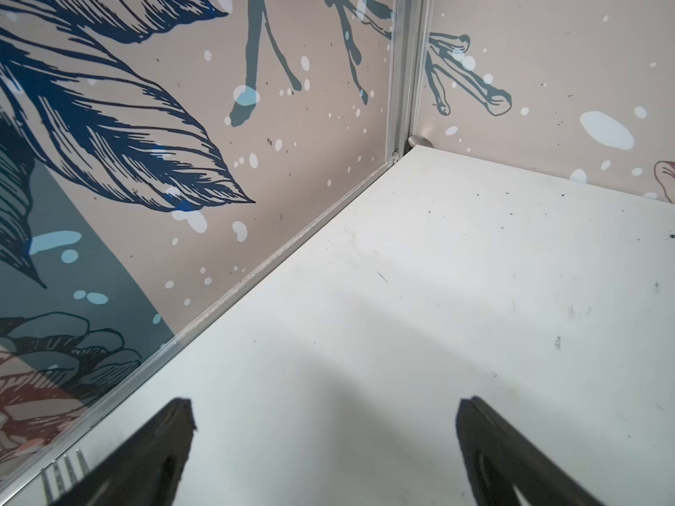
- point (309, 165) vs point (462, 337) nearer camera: point (462, 337)
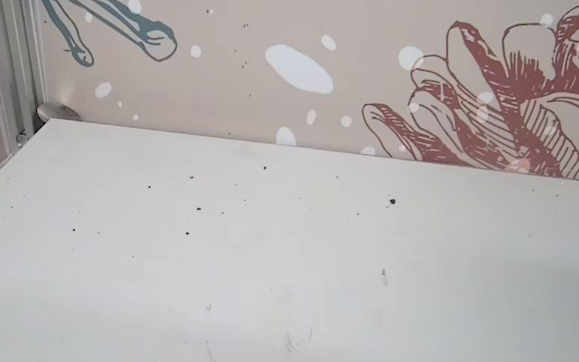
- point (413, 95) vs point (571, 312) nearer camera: point (571, 312)
